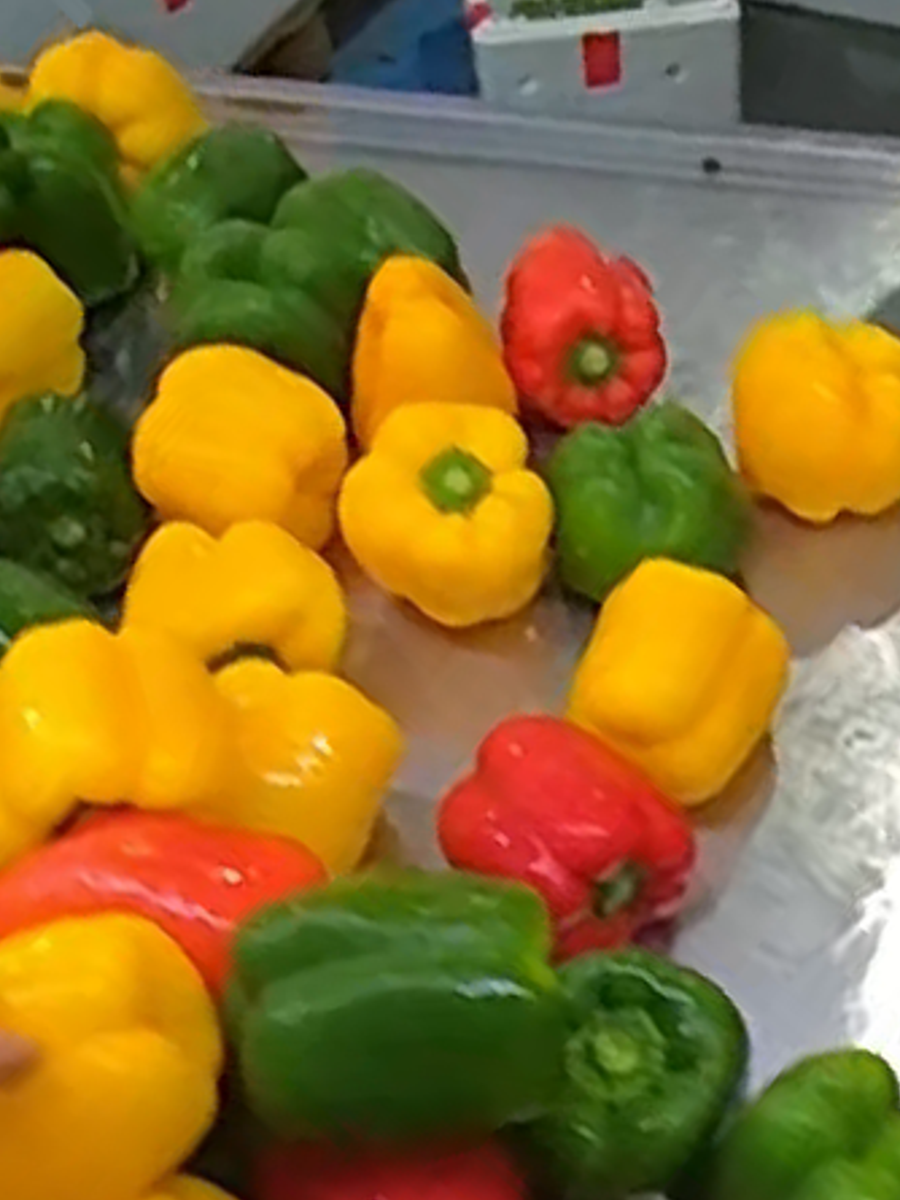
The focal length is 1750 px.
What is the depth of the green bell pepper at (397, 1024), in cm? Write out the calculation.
Opposite edges: (223, 1010), (570, 1010)
Actual span ≈ 10.2 cm
Span in pixels = 570 - 223 = 347 px
Depth = focal length · actual span / span in pixels = 1750 · 10.2 / 347 = 51.4 cm
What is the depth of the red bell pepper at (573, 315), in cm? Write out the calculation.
Opposite edges: (565, 225), (565, 430)
Actual span ≈ 10.0 cm
Span in pixels = 430 - 225 = 205 px
Depth = focal length · actual span / span in pixels = 1750 · 10.0 / 205 = 85.4 cm
